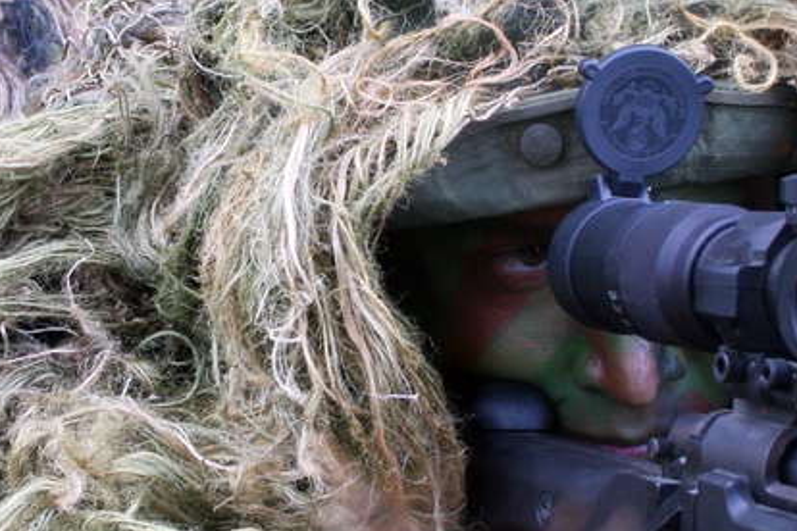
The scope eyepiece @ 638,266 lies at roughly 926 millimetres from the camera.
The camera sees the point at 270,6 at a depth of 1089 millimetres.
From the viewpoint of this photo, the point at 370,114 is 1017 millimetres away.
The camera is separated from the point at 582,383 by 1050 millimetres.
